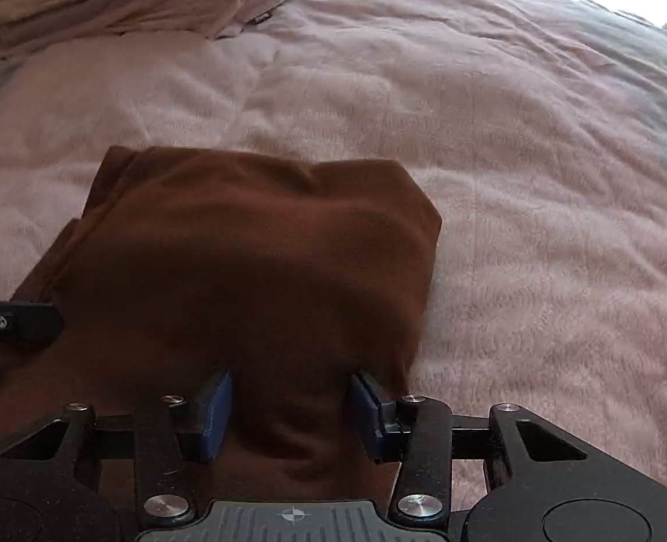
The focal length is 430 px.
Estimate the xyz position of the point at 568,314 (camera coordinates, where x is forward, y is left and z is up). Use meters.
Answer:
(0.204, -0.124, -0.022)

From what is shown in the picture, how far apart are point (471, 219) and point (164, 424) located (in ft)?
0.748

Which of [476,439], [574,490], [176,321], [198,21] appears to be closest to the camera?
[574,490]

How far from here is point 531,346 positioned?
0.194 m

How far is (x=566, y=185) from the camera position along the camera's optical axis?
28.6cm

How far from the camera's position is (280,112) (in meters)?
0.353

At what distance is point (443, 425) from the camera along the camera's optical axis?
85 mm

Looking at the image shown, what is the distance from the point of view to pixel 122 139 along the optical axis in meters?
0.351

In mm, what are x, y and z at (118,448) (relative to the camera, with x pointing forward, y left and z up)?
(79, 45, -38)

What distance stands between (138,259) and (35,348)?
0.199 ft

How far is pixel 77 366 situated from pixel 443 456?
135mm

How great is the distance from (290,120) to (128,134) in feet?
0.499

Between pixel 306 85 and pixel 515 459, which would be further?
pixel 306 85

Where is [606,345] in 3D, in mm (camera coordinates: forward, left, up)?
(188, -140, -36)

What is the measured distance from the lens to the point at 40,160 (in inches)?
14.41

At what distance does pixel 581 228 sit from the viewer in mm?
251

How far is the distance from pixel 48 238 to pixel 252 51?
12.40 inches

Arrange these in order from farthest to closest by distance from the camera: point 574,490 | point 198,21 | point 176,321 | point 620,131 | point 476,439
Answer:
point 198,21 → point 620,131 → point 176,321 → point 476,439 → point 574,490

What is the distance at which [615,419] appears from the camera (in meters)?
0.162

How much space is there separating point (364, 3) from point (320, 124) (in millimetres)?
317

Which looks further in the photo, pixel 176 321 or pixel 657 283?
pixel 657 283

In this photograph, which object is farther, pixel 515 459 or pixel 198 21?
pixel 198 21

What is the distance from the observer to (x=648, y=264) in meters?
0.224
